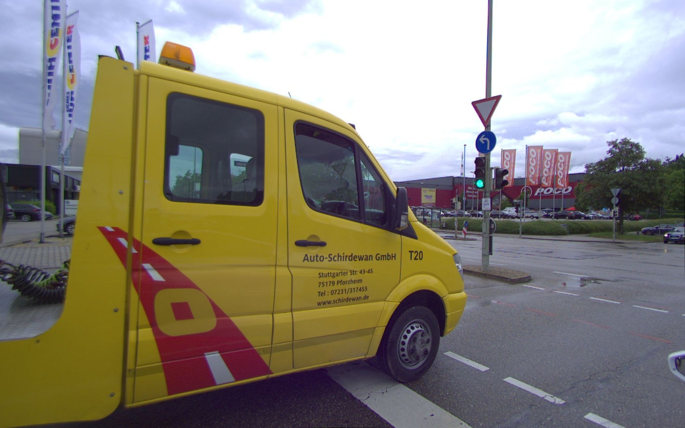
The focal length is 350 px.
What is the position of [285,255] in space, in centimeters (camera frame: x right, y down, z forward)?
(-41, 25, 240)

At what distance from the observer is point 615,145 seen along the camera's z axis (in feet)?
120

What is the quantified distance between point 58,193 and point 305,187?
137cm

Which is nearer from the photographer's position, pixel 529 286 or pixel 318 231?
pixel 318 231

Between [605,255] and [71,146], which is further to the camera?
[605,255]

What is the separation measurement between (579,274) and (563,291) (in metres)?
3.17

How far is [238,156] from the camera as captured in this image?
7.30 ft

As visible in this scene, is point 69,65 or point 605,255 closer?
point 69,65

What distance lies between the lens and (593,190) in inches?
1404

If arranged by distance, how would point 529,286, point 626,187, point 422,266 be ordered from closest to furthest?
point 422,266, point 529,286, point 626,187

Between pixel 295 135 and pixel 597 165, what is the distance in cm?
4435

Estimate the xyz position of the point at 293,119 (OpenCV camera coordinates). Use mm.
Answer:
(-373, -672, 2533)

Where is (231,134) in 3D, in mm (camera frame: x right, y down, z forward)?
(-704, -485, 2177)

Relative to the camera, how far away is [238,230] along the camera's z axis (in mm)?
2250

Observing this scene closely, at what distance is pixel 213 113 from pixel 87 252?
1041 mm

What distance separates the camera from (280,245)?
2.38 meters

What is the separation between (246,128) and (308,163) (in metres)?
0.48

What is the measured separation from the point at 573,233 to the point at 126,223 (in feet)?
140

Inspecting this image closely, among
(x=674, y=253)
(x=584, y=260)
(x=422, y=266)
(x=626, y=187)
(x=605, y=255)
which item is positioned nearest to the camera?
(x=422, y=266)

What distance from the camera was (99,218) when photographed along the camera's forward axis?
1.87 meters

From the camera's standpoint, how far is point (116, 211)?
188cm

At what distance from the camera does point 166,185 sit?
6.73ft

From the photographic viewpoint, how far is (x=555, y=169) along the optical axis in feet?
135
